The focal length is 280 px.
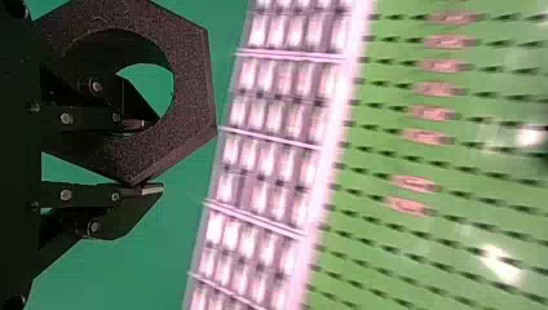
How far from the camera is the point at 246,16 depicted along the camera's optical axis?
0.583 meters

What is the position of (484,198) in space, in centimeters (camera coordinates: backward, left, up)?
(-52.7, -39.8, -7.8)

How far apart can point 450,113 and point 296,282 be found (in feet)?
1.519

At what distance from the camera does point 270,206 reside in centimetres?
54.3

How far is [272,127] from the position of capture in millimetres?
549

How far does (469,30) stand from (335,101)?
0.308 metres

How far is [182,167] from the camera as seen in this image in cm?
52.0

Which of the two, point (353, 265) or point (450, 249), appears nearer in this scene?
point (450, 249)

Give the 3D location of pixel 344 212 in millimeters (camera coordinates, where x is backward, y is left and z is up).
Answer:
(-637, -158, -125)

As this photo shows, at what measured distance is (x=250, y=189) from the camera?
56.3cm

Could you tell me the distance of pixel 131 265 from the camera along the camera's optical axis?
46.2 centimetres

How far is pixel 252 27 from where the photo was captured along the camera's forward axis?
57.7cm

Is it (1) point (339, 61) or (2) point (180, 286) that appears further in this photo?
(2) point (180, 286)

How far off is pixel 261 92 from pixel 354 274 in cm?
44.7

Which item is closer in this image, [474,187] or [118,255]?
[118,255]

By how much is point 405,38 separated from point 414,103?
147 millimetres

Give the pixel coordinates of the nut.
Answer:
[193,83]

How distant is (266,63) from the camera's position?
559 mm
